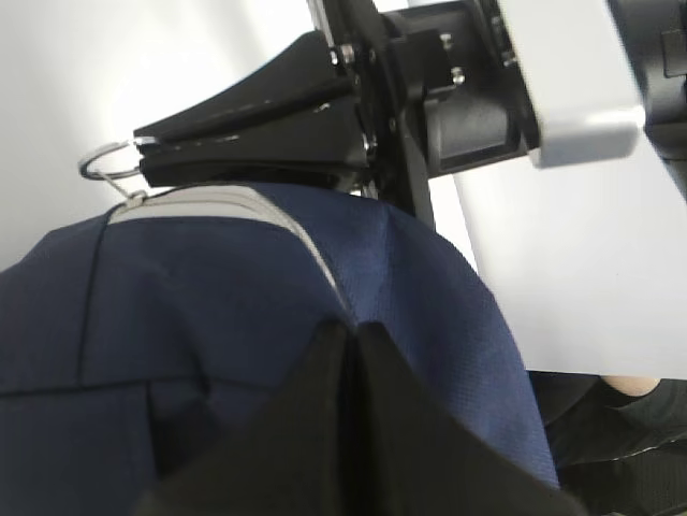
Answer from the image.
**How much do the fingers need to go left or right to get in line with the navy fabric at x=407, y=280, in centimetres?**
Right 1.4 cm.

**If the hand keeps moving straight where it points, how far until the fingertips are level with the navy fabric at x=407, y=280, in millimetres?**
21 mm.

